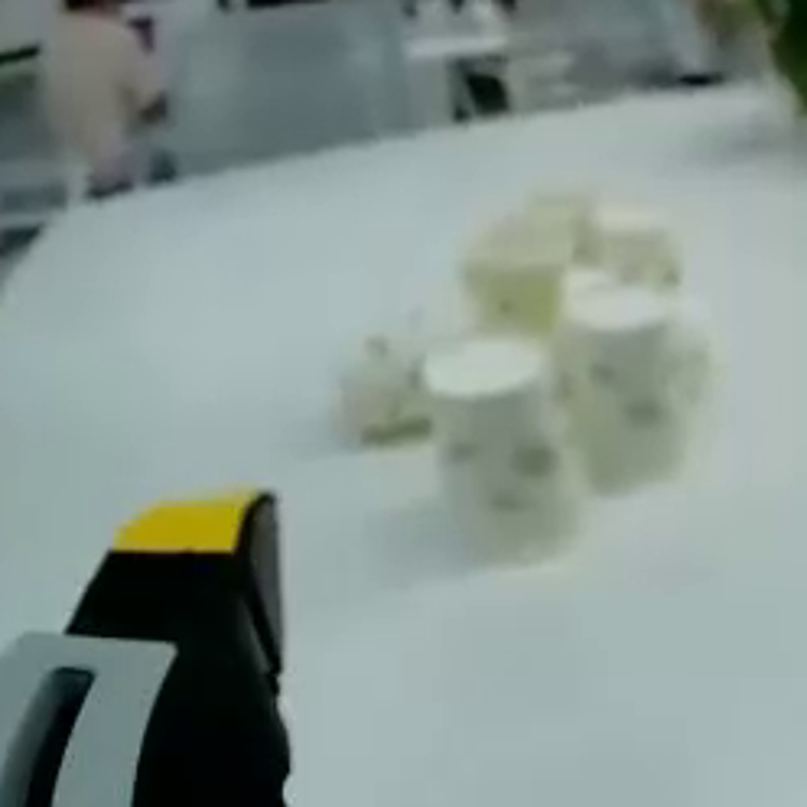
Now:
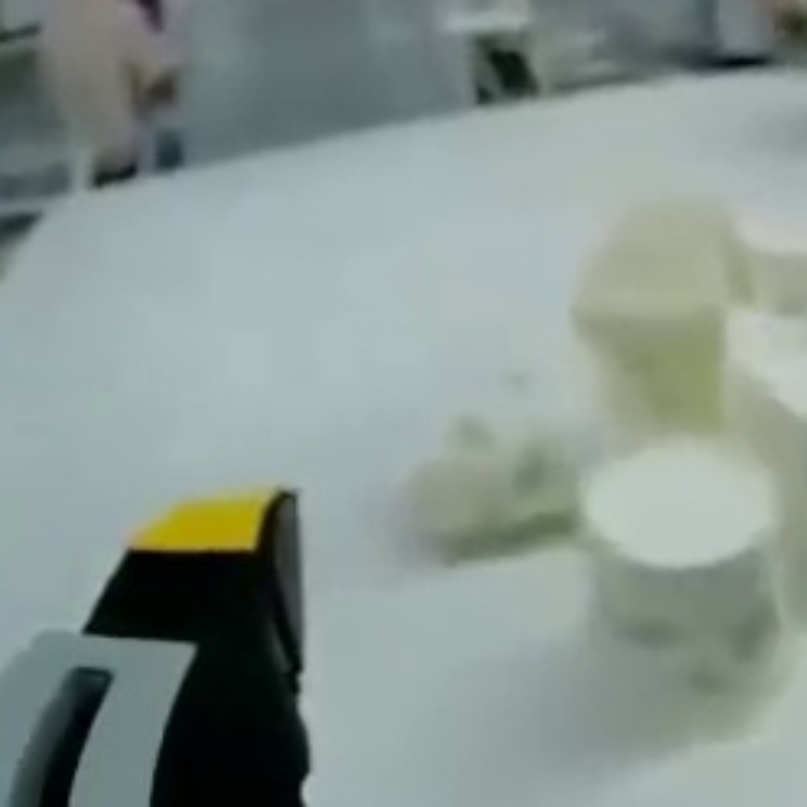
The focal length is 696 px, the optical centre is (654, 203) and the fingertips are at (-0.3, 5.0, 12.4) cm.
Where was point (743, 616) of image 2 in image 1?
[518, 446]
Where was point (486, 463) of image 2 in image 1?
[384, 371]
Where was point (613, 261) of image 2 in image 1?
[493, 234]
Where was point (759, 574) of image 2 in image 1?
[527, 415]
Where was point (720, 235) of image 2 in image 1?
[580, 217]
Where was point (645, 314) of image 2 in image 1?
[505, 268]
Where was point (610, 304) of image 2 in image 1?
[482, 261]
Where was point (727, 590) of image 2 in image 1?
[502, 421]
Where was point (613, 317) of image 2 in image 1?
[484, 270]
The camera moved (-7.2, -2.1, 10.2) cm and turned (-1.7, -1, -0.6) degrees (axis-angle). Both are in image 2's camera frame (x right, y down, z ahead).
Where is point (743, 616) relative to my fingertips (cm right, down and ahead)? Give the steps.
Same point in image 1: (518, 446)
Lens distortion: too large to triangulate
Depth ≈ 15.7 cm
Right of the camera ≈ 2.3 cm
Down from the camera ≈ 10.8 cm
Offset = (right, down, depth) − fingertips = (2.3, 10.8, 15.7) − (-0.3, 5.0, 12.4) = (2.6, 5.8, 3.3) cm
Would closing now pinch that exact spot? no
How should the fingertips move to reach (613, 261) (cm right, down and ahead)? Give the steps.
Same point in image 1: (493, 234)
Lens distortion: small
With the camera's turn undone = (493, 234) rotated by (1.7, 1, 0.6) degrees = (506, 212)
Parallax in x = 506 − 613 = -107 px
Pixels from centre = 506 − 654 = -148 px
Depth = (focal length × move right − pixels from centre × move ahead) / parallax = (696 × (-7.2) − (-148) × 10.2) / (-107) = (-5011.2 − (-1509.6)) / (-107) = -3501.6 / (-107) = 32.7 cm
Right of the camera = (x − centre x) × depth / focal length = (613 − 654) × 32.7 / 696 = -1.9 cm
Down from the camera = (y − centre y) × depth / focal length = (261 − 203) × 32.7 / 696 = 2.7 cm
Offset = (right, down, depth) − fingertips = (-1.9, 2.7, 32.7) − (-0.3, 5.0, 12.4) = (-1.6, -2.3, 20.3) cm
Would closing now pinch that exact spot? no
